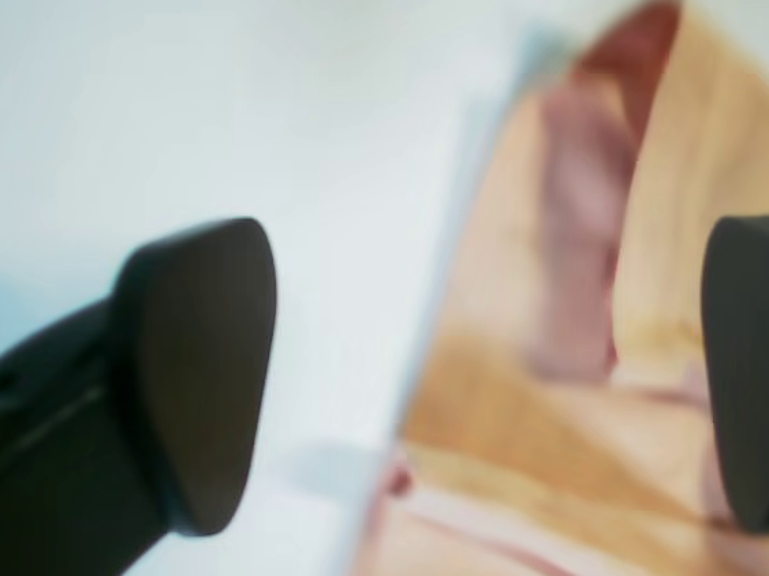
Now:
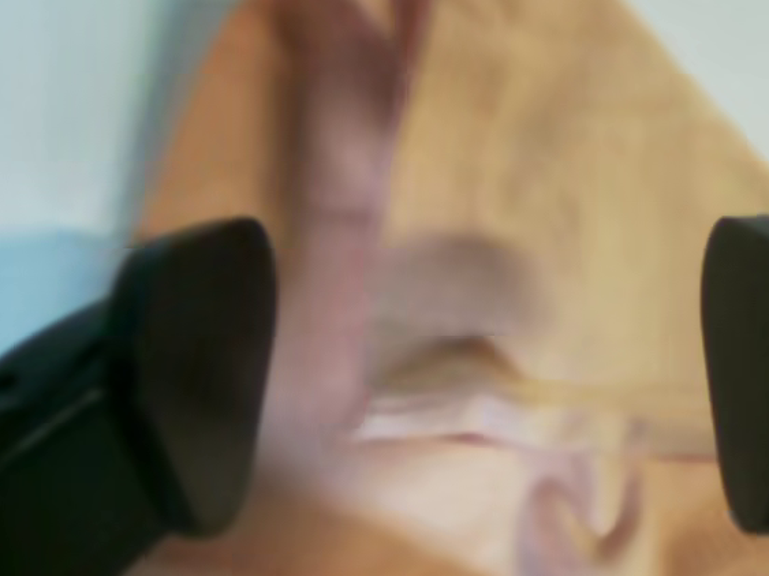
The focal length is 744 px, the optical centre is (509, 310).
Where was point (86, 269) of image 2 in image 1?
[438, 270]
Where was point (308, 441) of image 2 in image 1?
[569, 389]
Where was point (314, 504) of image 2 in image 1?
[573, 432]
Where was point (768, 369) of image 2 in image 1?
on the gripper
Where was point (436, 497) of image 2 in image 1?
[652, 435]
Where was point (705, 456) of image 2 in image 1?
out of view
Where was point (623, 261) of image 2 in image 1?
out of view
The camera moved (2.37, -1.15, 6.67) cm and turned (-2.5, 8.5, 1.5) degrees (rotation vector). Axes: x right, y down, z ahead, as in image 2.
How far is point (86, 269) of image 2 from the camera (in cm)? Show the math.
Match in image 1: (438, 270)
Lens distortion: small
Without the rotation = (438, 270) rotated by (2.5, -8.5, -1.5) degrees = (322, 239)
Shift in x = 322 - 86 = 236 px
Pixels from centre = 322 - 509 = -187 px
Depth = (focal length * move right - pixels from centre * move ahead) / shift = (744 * 2.37 - (-187) * 6.67) / 236 = (1763.28 - (-1247.29)) / 236 = 3010.57 / 236 = 12.8 cm
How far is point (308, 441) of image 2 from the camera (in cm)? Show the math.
Match in image 1: (569, 389)
Lens distortion: small
Without the rotation = (569, 389) rotated by (2.5, -8.5, -1.5) degrees = (460, 356)
Shift in x = 460 - 308 = 152 px
Pixels from centre = 460 - 509 = -49 px
Depth = (focal length * move right - pixels from centre * move ahead) / shift = (744 * 2.37 - (-49) * 6.67) / 152 = (1763.28 - (-326.83)) / 152 = 2090.11 / 152 = 13.8 cm
